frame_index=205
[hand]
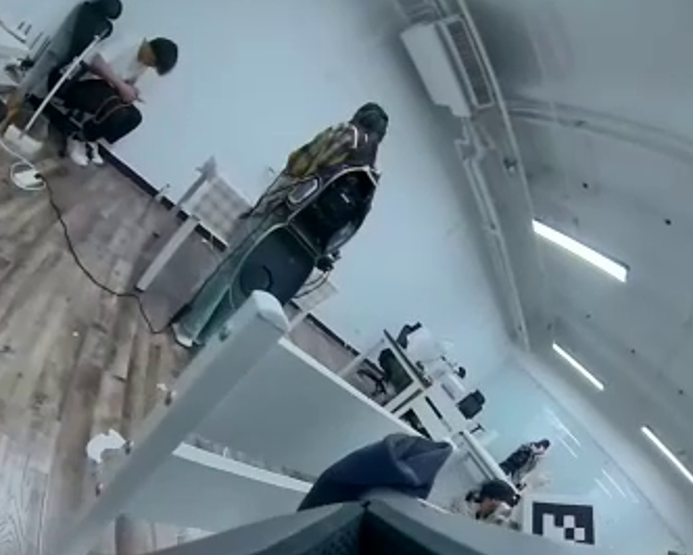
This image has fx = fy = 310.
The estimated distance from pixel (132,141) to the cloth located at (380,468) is 11.2 feet.
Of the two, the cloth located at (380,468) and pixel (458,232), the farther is pixel (458,232).
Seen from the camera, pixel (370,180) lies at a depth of 4.8 feet.
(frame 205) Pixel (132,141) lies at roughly 8.5 feet from the camera.
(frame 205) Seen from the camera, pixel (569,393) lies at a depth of 16.3 feet.
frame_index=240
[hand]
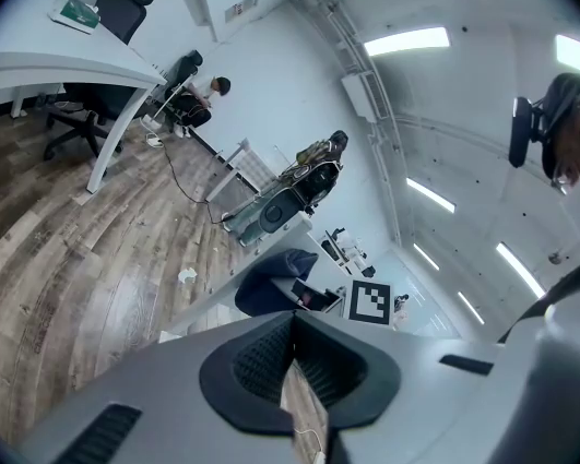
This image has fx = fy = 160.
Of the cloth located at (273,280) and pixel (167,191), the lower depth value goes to the cloth located at (273,280).
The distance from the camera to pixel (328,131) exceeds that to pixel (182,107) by 4.5 feet.
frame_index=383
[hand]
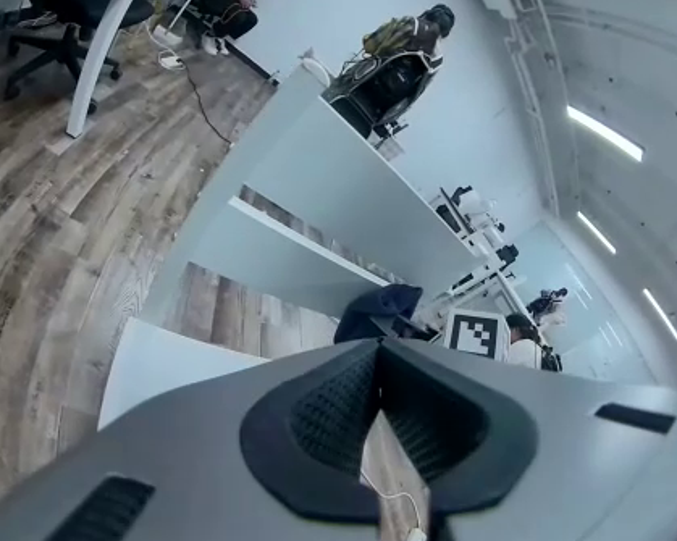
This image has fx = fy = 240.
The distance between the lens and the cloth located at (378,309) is 1.1 feet.
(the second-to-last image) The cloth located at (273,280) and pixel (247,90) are 11.2 feet apart.
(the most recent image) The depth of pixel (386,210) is 0.8 feet.
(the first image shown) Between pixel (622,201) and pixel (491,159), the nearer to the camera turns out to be pixel (622,201).
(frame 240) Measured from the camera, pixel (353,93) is 8.1 feet away.
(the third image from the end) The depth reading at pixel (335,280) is 13.4 feet.
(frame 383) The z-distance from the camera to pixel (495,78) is 8.2 feet.
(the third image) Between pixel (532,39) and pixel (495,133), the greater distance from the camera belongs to pixel (495,133).
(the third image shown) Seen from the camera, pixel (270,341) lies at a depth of 3.3 feet.
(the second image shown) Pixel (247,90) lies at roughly 7.7 feet from the camera.
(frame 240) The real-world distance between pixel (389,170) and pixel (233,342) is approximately 15.7 feet.
